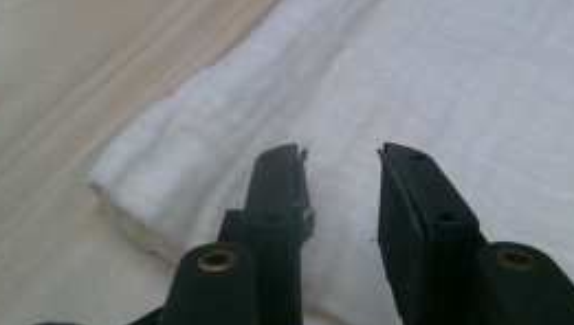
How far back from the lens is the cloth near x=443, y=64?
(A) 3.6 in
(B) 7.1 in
B
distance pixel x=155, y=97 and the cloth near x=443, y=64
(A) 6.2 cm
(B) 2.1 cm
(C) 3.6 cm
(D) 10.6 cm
D
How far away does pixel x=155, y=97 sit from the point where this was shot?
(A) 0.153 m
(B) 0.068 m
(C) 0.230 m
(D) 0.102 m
A
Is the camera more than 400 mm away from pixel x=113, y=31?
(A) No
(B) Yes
A
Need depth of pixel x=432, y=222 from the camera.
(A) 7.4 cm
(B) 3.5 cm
A
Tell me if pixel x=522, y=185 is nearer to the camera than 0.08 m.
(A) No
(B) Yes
A
